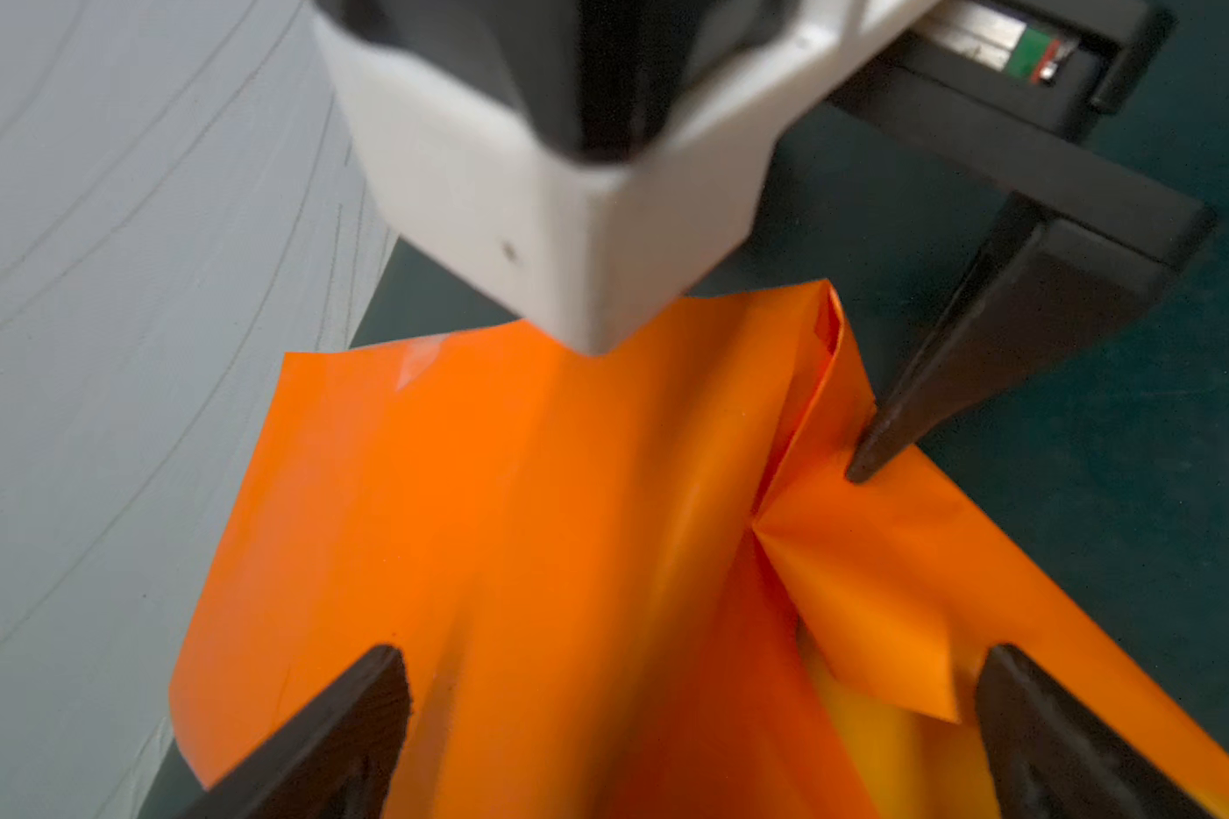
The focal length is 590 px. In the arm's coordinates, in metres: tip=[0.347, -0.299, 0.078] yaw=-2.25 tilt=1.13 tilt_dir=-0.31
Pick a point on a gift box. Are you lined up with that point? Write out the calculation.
Gift box: pixel (888, 753)
Going straight down, the gripper lands at: (828, 697)
Gap right in the picture ≈ 0.010 m
Gap up in the picture ≈ -0.010 m
Picture right, in the arm's axes = (cos(yaw), sin(yaw)) = (cos(-2.25), sin(-2.25)) = (-0.628, -0.778)
Picture up, in the arm's axes = (-sin(yaw), cos(yaw)) = (0.778, -0.628)
Move = gap right × picture right + gap up × picture up = 0.010 × (-0.628, -0.778) + (-0.010) × (0.778, -0.628) = (-0.014, -0.002) m
Goal = tip + move = (0.347, -0.299) + (-0.014, -0.002) = (0.333, -0.301) m
Length of the move = √((-0.014)² + (-0.002)²) = 0.014 m
Lined up (within 0.02 m)? 0.014 < 0.02, so yes
